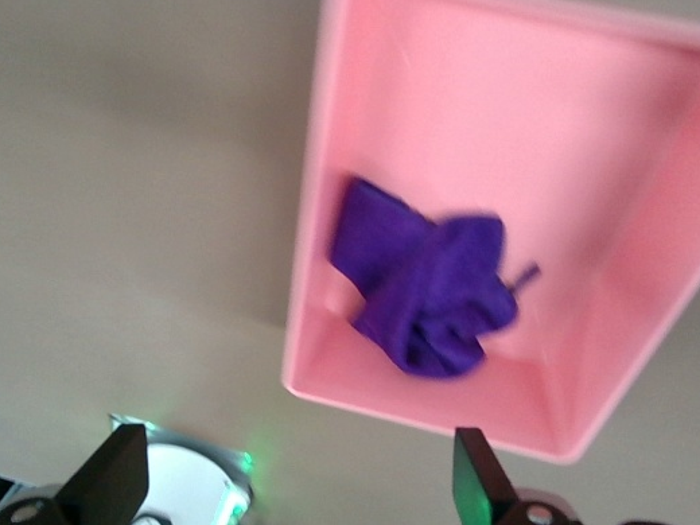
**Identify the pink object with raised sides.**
It is a plastic bin, or tray.

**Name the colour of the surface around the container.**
The surface around the container is greyish beige.

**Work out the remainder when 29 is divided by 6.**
The remainder when 29 is divided by 6 is 5.

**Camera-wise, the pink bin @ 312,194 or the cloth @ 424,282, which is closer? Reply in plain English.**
The pink bin is closest.

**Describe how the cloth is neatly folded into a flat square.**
The cloth isn't neatly folded into a flat square; it is crumpled into a loose heap.

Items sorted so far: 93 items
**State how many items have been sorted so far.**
So far, 93 items have been sorted.

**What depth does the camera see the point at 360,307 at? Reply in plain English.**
49.8 centimeters from the camera.

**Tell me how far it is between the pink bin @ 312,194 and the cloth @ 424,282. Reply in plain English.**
About 14.5 centimeters.

